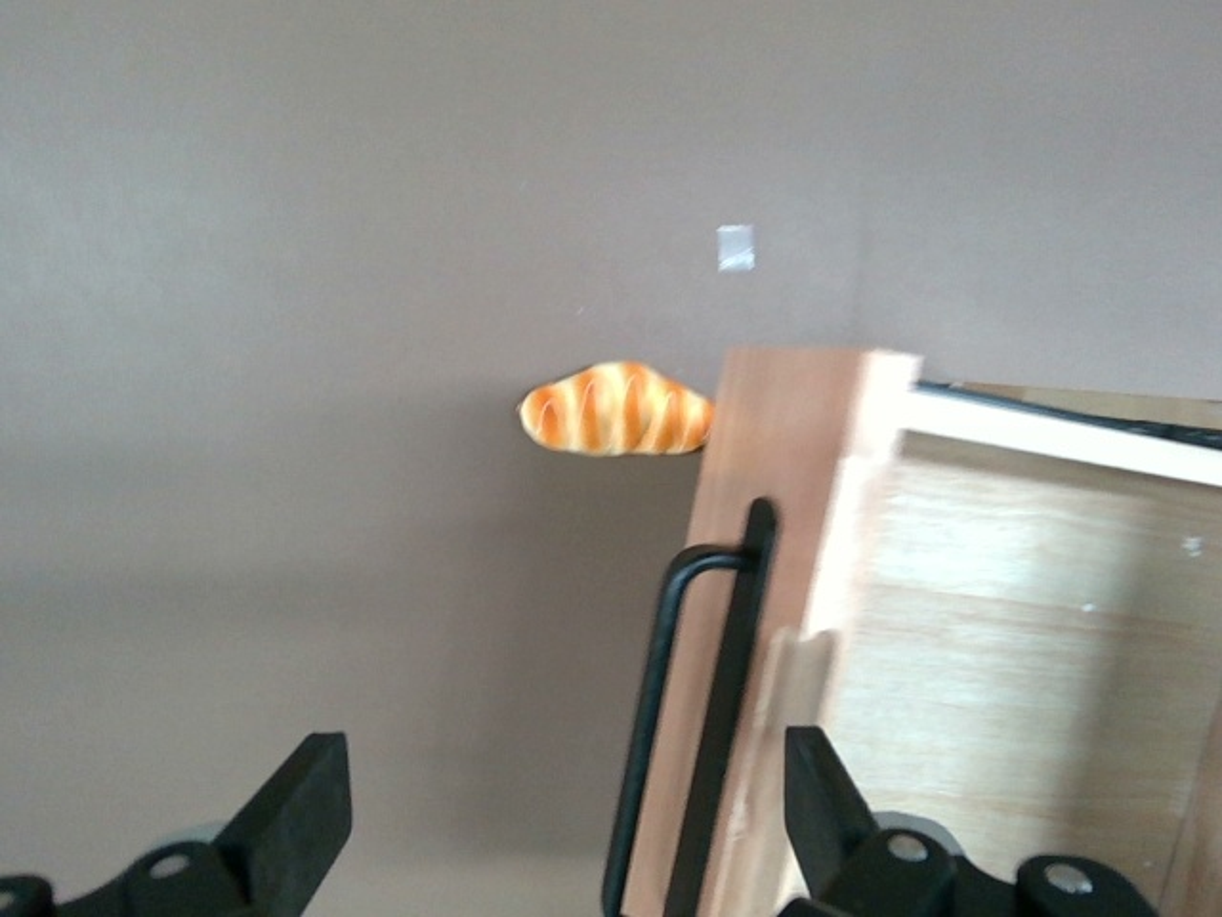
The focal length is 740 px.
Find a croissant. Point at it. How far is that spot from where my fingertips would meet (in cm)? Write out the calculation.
Where the fingertips would meet: at (561, 707), depth ≈ 16.3 cm
Croissant: at (613, 409), depth ≈ 48.5 cm
Ahead = object depth - fingertip depth = 48.5 - 16.3 = 32.2 cm
Right of the fingertips ≈ 1.0 cm
Down from the fingertips ≈ -9.1 cm
Straight-line distance = sqrt(ahead^2 + right^2 + down^2) = sqrt(32.2^2 + 1.0^2 + (-9.1)^2) = 33.5 cm
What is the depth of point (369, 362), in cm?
48.9
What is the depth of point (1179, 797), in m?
0.388
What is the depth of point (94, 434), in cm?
47.0
